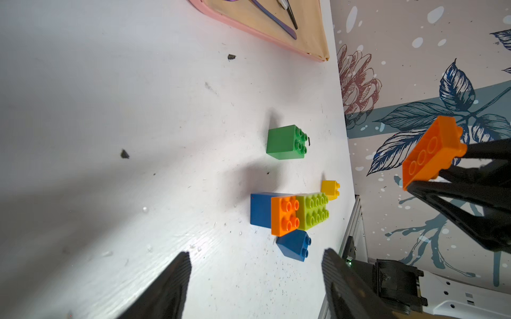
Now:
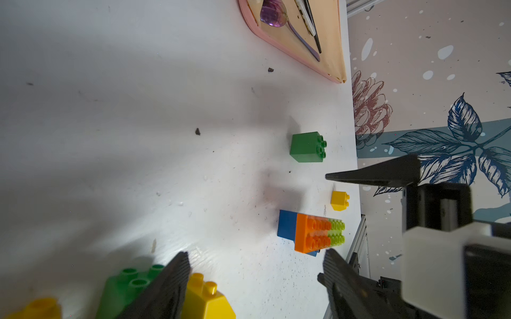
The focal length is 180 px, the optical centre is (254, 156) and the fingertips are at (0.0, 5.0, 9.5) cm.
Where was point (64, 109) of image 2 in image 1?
out of view
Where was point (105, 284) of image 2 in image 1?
out of view
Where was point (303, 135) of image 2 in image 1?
[279, 130]
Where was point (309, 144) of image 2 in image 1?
[287, 139]
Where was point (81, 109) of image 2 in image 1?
out of view
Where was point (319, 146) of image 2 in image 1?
[298, 141]
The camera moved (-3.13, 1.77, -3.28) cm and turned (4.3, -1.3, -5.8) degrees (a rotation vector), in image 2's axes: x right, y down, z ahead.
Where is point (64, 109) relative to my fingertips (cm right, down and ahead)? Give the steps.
Same point in image 1: out of view, so can't triangulate
Estimated depth ≈ 8.9 cm
Right of the camera ≈ -9.5 cm
Down from the camera ≈ -2.2 cm
From the fingertips = (right, down, depth) - fingertips = (-9.5, -2.2, 8.9) - (0.0, 5.0, 9.5) = (-9.5, -7.2, -0.6) cm
Between the fingers? no
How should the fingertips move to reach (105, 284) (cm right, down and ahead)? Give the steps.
Same point in image 1: out of view, so can't triangulate
Estimated depth ≈ 10.0 cm
Right of the camera ≈ -8.3 cm
Down from the camera ≈ 6.7 cm
From the fingertips = (right, down, depth) - fingertips = (-8.3, 6.7, 10.0) - (0.0, 5.0, 9.5) = (-8.3, 1.7, 0.5) cm
Between the fingers? no
